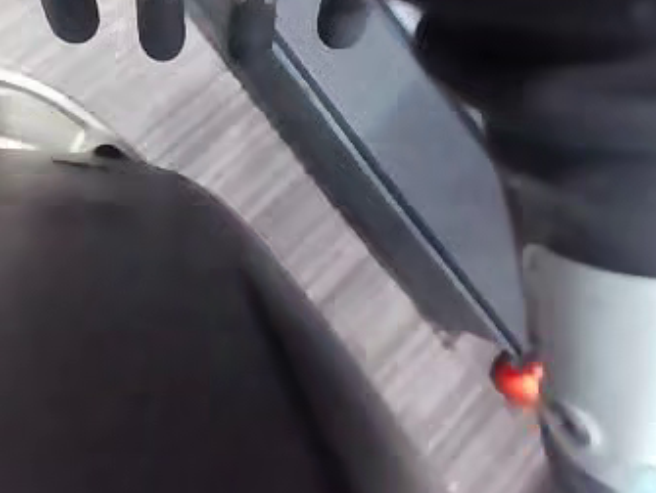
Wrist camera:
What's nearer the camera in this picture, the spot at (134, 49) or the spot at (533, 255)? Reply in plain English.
Depth-wise, of the spot at (134, 49) and the spot at (533, 255), the nearer is the spot at (533, 255).
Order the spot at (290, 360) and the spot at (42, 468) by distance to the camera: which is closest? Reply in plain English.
For the spot at (290, 360) versus the spot at (42, 468), closer to the camera is the spot at (42, 468).
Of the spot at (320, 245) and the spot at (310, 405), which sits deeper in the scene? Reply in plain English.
In terms of distance to the camera, between the spot at (320, 245) and the spot at (310, 405) the larger belongs to the spot at (320, 245).
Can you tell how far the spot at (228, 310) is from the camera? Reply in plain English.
The range from the camera to the spot at (228, 310) is 14.1 centimetres.
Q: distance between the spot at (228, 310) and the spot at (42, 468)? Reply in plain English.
Going straight from the spot at (228, 310) to the spot at (42, 468) covers 6.4 centimetres.
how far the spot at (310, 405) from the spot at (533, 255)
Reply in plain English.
Measured in 3D, the distance from the spot at (310, 405) to the spot at (533, 255) is 5.6 centimetres.
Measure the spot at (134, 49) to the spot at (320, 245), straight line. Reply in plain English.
The real-world distance between the spot at (134, 49) and the spot at (320, 245) is approximately 27.8 centimetres.
